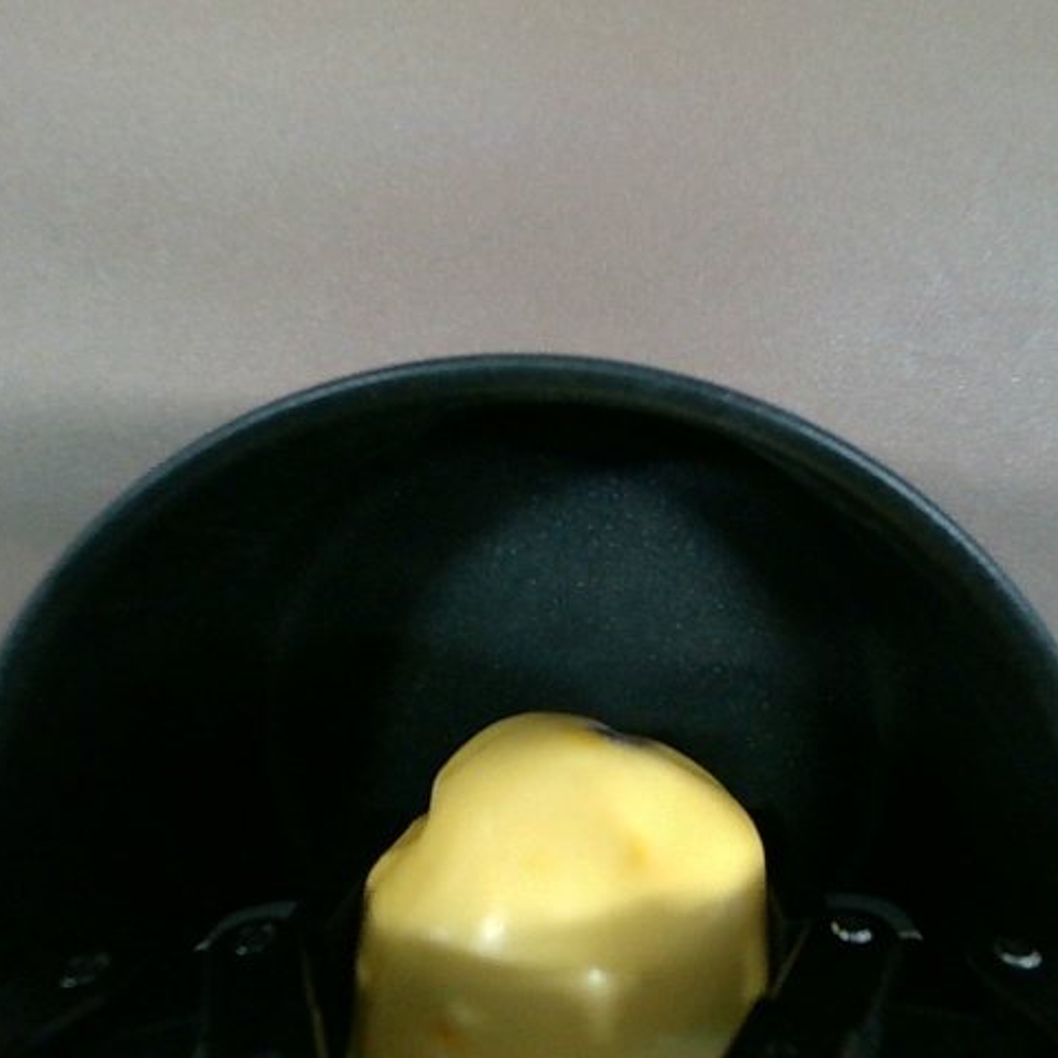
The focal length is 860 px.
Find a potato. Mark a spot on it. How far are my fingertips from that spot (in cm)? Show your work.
Where the fingertips would meet: at (572, 843), depth ~ 16.4 cm
Potato: at (565, 891), depth ~ 12.3 cm
Ahead = object depth - fingertip depth = 12.3 - 16.4 = -4.1 cm
Right of the fingertips ~ 0.2 cm
Down from the fingertips ~ -0.8 cm
Straight-line distance = sqrt(ahead**2 + right**2 + down**2) = sqrt((-4.1)**2 + 0.2**2 + (-0.8)**2) = 4.2 cm
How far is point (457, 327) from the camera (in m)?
0.192
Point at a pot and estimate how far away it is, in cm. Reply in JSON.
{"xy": [120, 662], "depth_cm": 13.5}
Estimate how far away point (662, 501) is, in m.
0.191
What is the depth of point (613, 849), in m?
0.129
